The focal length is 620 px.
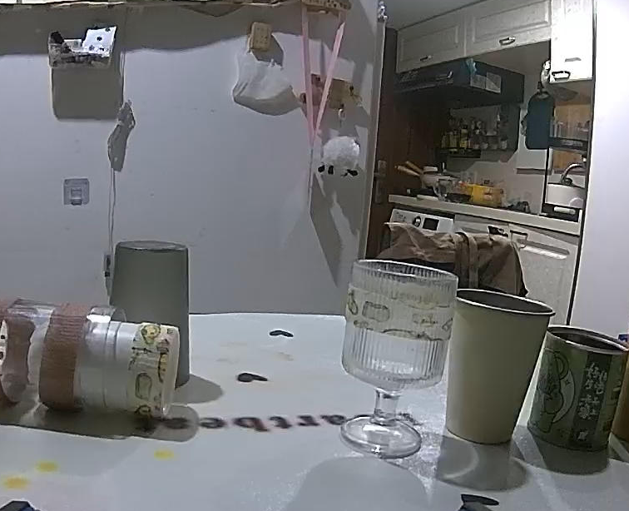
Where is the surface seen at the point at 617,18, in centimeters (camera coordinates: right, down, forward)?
(112.1, -90.9, 199.2)

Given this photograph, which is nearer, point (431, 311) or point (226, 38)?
point (431, 311)

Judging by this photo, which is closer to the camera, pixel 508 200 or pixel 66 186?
pixel 66 186

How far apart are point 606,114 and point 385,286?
2039 mm

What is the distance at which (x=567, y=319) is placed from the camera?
2224 millimetres

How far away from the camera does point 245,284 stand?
142.1 cm

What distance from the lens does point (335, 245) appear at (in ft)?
4.862

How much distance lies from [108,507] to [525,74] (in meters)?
3.288

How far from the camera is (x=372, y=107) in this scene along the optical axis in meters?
1.479

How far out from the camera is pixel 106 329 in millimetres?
412

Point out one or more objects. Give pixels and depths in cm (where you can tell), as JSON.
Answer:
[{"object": "grey cup", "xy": [150, 289], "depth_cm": 48.8}, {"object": "clear tumbler", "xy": [56, 365]}, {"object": "ribbed glass", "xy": [395, 364]}]

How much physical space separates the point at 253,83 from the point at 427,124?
264.1 cm

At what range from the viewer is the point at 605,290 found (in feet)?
6.718

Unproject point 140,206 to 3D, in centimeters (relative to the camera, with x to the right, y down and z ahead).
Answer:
(-37.5, -11.2, 132.2)

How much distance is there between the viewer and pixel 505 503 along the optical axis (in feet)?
1.160

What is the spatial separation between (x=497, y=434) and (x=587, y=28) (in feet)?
7.250

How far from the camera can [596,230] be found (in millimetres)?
2115

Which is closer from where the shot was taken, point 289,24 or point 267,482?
point 267,482
